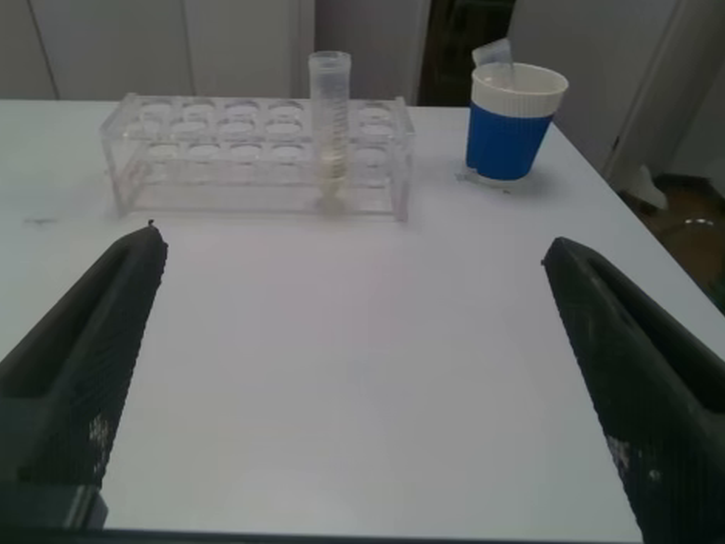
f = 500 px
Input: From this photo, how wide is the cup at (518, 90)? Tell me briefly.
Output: Just about 6.3 centimetres.
